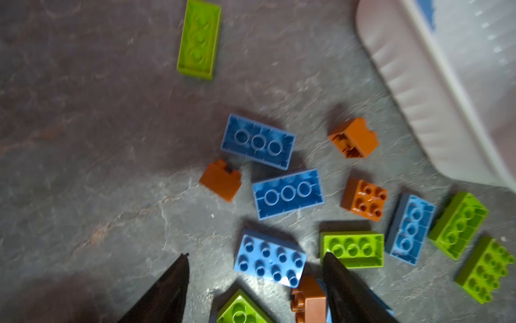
How should the small green brick seen at (357, 248) be displaced, using the camera's left/right, up/down and forward/back directions, so that it sits where the blue brick seen at (251, 139) is? Give it in m. Answer: left 0.108 / up 0.103 / back 0.015
Is the 0.01 metres finger gap wide enough to fit the blue brick seen at (251, 139)? Return a boolean. Answer: false
